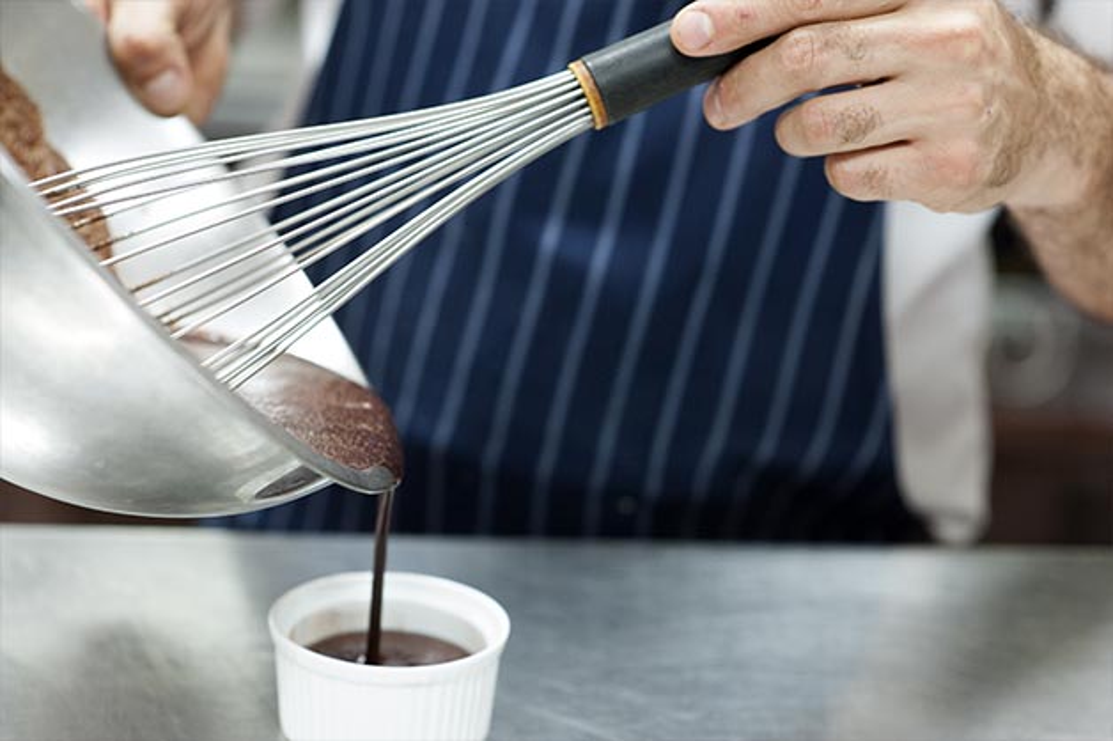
Less than 30 centimetres between the lens and the whisk handle near (x=646, y=73)?
[1] Yes
[2] No
Answer:
[2] No
How far into the scene is the surface at (x=151, y=346), counting from the camera?
[1] 71.4 centimetres
[2] 39.7 centimetres
Answer:
[1] 71.4 centimetres
Estimate the distance from the camera to the surface at (x=568, y=592).
[1] 36.8 centimetres
[2] 107.0 centimetres
[3] 75.0 centimetres
[4] 52.5 centimetres
Answer:
[2] 107.0 centimetres
Hey, which is nearer the camera, the surface at (x=151, y=426) or the surface at (x=954, y=172)?
[1] the surface at (x=151, y=426)
[2] the surface at (x=954, y=172)
Answer:
[1] the surface at (x=151, y=426)
How much is the distance from the whisk handle near (x=646, y=73) to the surface at (x=954, y=172)?
[1] 6.9 centimetres
[2] 24.9 centimetres
[3] 13.1 centimetres
[4] 47.3 centimetres
Answer:
[3] 13.1 centimetres
